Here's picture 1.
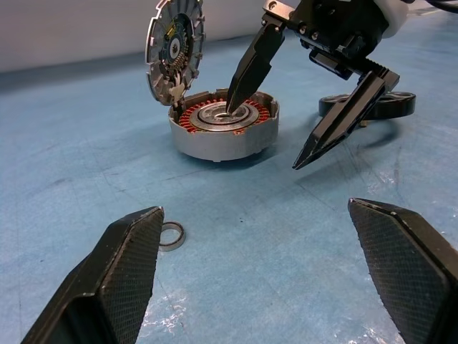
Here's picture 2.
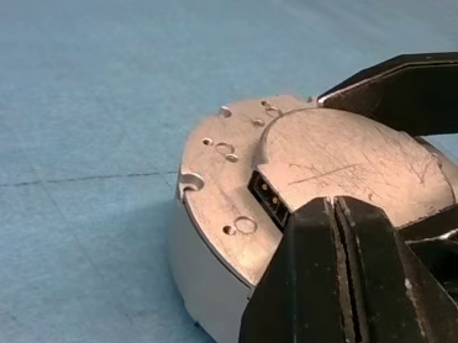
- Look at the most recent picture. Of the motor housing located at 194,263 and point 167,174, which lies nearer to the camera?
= motor housing located at 194,263
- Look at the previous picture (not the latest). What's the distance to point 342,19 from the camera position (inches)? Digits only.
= 6.6
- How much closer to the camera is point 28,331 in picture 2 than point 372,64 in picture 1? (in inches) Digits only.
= 2.4
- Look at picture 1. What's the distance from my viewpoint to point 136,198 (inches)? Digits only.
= 8.0
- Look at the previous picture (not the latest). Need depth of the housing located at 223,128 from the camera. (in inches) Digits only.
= 8.7
